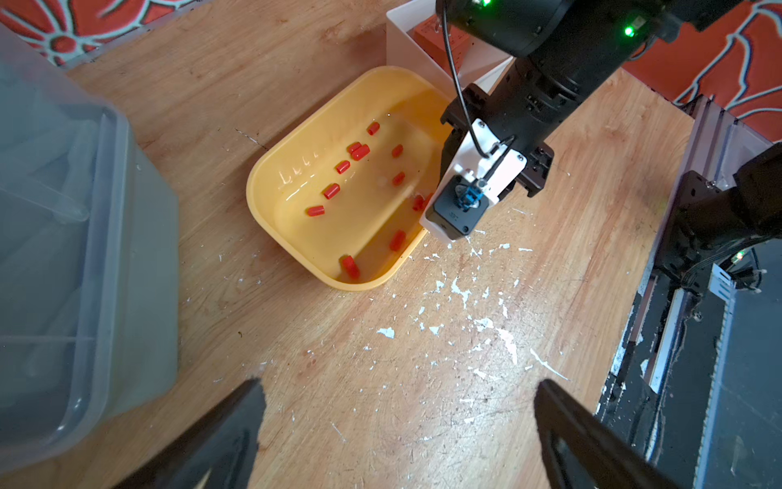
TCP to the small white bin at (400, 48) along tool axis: 39 centimetres
